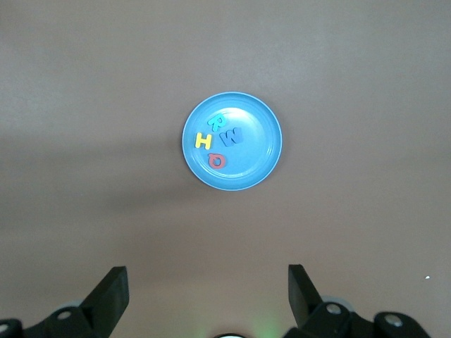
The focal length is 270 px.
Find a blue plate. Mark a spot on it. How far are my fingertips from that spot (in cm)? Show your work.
Where the fingertips would meet: at (209, 269), depth: about 16.4 cm
Blue plate: at (263, 163), depth: about 55.9 cm
Ahead = object depth - fingertip depth = 55.9 - 16.4 = 39.5 cm
Right of the fingertips: about 8.5 cm
Down from the fingertips: about -7.3 cm
Distance = sqrt(ahead^2 + right^2 + down^2) = sqrt(39.5^2 + 8.5^2 + (-7.3)^2) = 41.1 cm
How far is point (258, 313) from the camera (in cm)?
66.5
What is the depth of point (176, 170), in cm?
57.5
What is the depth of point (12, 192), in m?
0.582
